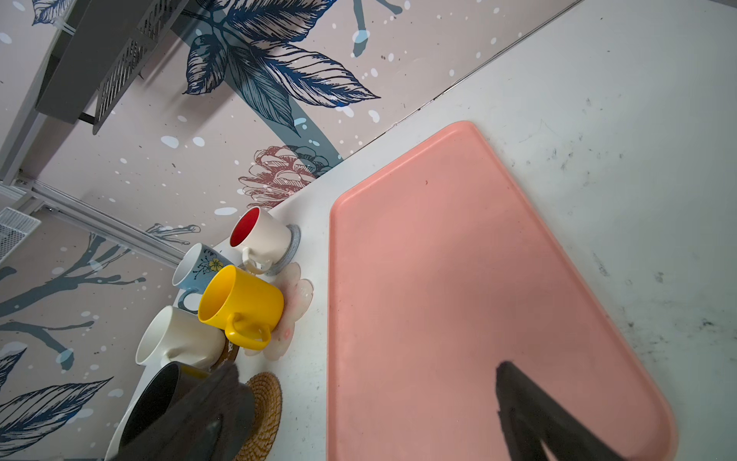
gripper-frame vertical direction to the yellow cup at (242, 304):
down
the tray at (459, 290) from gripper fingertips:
203 mm
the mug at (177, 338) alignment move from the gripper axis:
left by 282 mm / down by 228 mm
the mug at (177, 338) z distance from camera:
388 mm
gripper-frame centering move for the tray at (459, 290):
right by 99 mm / down by 91 mm
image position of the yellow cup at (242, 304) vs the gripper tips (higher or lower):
higher
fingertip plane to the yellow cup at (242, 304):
216 mm
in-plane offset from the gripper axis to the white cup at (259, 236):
left by 185 mm / down by 132 mm
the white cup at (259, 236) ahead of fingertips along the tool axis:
340 mm
